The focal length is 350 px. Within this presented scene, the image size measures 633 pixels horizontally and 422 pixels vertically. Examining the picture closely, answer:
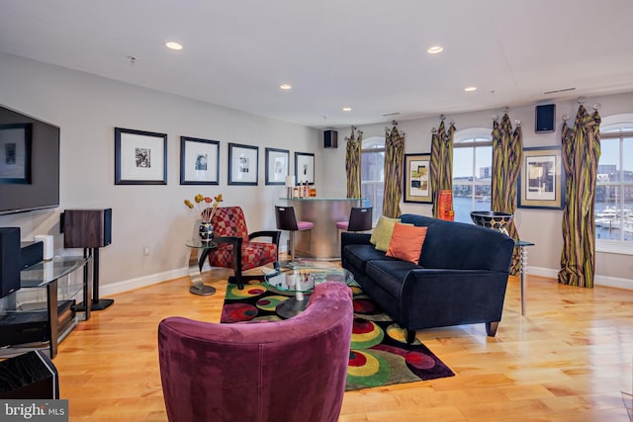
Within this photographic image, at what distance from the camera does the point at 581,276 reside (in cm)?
456

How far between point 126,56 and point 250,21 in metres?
1.47

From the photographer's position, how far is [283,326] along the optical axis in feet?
3.84

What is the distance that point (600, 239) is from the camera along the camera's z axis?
470 centimetres

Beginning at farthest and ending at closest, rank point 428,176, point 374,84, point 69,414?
1. point 428,176
2. point 374,84
3. point 69,414

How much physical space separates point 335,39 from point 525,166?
375 centimetres

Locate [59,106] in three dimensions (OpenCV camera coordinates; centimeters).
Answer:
(-262, -107, 354)

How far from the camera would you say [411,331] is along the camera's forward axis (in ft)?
9.23

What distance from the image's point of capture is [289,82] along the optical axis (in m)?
3.99

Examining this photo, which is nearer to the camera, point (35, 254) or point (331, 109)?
point (35, 254)

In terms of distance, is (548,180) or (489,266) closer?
(489,266)

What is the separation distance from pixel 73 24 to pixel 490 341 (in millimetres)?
4124

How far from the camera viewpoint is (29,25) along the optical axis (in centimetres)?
261

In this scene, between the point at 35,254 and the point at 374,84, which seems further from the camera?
the point at 374,84

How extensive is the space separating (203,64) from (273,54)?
0.77 metres

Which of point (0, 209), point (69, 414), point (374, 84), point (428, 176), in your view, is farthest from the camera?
point (428, 176)

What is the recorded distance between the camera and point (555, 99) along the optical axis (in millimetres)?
4664

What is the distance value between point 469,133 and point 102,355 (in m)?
5.55

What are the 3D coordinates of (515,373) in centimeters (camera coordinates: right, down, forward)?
(139, 113, 242)

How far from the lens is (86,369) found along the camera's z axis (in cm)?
244

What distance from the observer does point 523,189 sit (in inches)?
201

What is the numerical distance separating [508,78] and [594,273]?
2918 millimetres

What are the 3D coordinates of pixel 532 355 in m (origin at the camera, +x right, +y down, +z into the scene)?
(1.67, 1.11, 2.67)
